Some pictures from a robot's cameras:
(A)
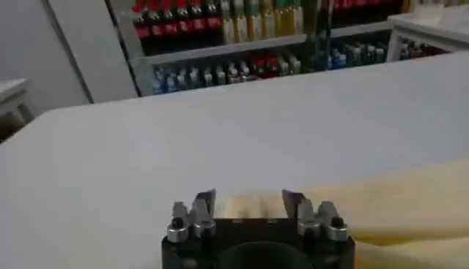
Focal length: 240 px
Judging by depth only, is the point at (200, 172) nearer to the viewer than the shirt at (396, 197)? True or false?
false
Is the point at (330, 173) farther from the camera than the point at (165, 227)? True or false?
true
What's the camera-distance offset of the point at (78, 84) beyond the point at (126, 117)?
1365 mm
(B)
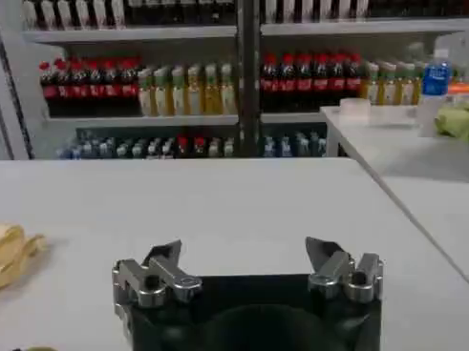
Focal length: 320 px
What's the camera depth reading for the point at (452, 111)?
799 mm
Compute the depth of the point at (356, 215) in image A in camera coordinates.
251 mm
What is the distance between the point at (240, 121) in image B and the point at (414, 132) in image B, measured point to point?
681 mm
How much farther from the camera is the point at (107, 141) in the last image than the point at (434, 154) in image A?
1219 mm
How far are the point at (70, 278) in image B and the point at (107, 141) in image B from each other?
1303 mm
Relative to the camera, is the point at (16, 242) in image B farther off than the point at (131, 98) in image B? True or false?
false
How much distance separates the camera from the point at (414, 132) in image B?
842 mm
